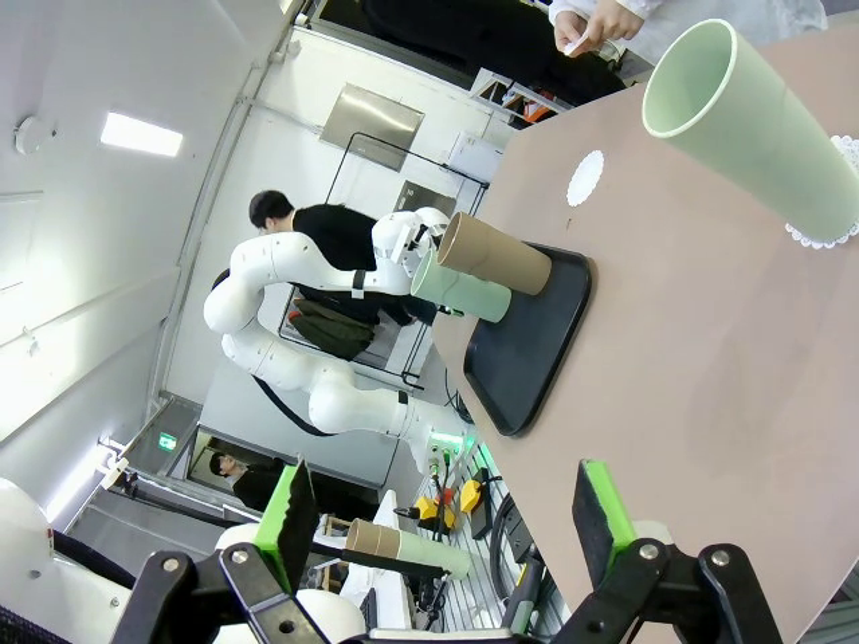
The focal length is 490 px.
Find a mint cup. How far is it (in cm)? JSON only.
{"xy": [717, 101], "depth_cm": 19.7}
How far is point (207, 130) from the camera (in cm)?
339.9
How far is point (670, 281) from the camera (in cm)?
43.4
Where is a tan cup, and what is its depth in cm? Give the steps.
Pixel: (475, 248)
Edge pixels: (488, 280), (503, 234)
Apparent span = sqrt((503 - 488)^2 + (280 - 234)^2) = 48 px
True span: about 6.9 cm
Depth = focal length * true span / apparent span = 490 * 6.9 / 48 = 70.4 cm
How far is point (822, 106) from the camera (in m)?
0.28
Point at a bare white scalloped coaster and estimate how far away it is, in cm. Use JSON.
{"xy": [585, 177], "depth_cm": 69.2}
